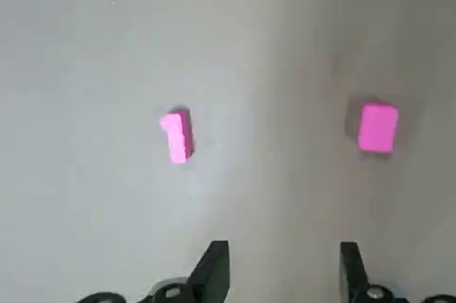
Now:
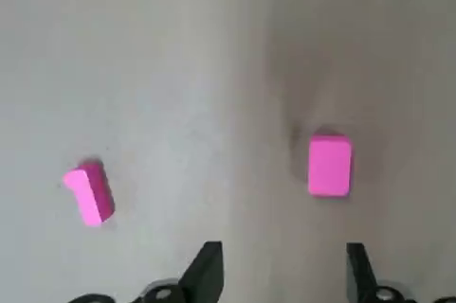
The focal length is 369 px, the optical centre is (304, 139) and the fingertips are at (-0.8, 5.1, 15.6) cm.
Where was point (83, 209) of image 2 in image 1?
[171, 148]
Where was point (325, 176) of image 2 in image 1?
[373, 136]
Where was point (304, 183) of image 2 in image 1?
[354, 140]
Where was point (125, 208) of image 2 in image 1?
[203, 151]
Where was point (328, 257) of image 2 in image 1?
[366, 215]
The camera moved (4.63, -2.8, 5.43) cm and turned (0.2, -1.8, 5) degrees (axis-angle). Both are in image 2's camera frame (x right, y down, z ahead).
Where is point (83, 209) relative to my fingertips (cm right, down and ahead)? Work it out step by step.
In image 1: (171, 148)
Lens distortion: small
With the camera's turn undone = (171, 148) rotated by (-0.2, 1.8, -5) degrees = (185, 160)
Parallax in x = 185 - 83 = 102 px
Pixels from centre = 185 - 304 = -119 px
Depth = (focal length × move right - pixels from centre × move ahead) / parallax = (369 × 4.63 - (-119) × 5.43) / 102 = (1708.47 - (-646.17)) / 102 = 2354.64 / 102 = 23.1 cm
Right of the camera ≈ -14.0 cm
Down from the camera ≈ 4.4 cm
Offset = (right, down, depth) - fingertips = (-14.0, 4.4, 23.1) - (-0.8, 5.1, 15.6) = (-13.2, -0.7, 7.5) cm
Between the fingers? no
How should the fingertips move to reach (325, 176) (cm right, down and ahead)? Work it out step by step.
In image 1: (373, 136)
Lens distortion: small
With the camera's turn undone = (373, 136) rotated by (-0.2, 1.8, -5) degrees = (385, 131)
Parallax in x = 385 - 325 = 60 px
Pixels from centre = 385 - 304 = 81 px
Depth = (focal length × move right - pixels from centre × move ahead) / parallax = (369 × 4.63 - 81 × 5.43) / 60 = (1708.47 - 439.83) / 60 = 1268.64 / 60 = 21.1 cm
Right of the camera = (x - centre x) × depth / focal length = (325 - 304) × 21.1 / 369 = 1.2 cm
Down from the camera = (y - centre y) × depth / focal length = (176 - 139) × 21.1 / 369 = 2.1 cm
Offset = (right, down, depth) - fingertips = (1.2, 2.1, 21.1) - (-0.8, 5.1, 15.6) = (2.0, -3.0, 5.5) cm
Between the fingers? no
